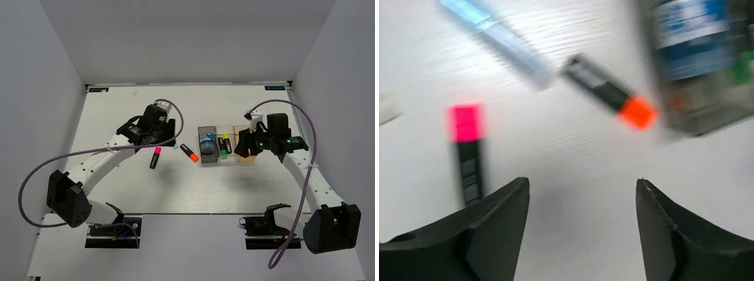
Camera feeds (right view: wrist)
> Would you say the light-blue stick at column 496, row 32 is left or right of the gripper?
left
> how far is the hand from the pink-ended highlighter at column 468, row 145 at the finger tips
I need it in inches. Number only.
6.6
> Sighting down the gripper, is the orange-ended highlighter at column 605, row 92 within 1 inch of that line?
No
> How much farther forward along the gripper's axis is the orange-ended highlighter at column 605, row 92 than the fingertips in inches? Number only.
6.0
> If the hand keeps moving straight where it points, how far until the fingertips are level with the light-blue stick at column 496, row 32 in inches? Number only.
6.8
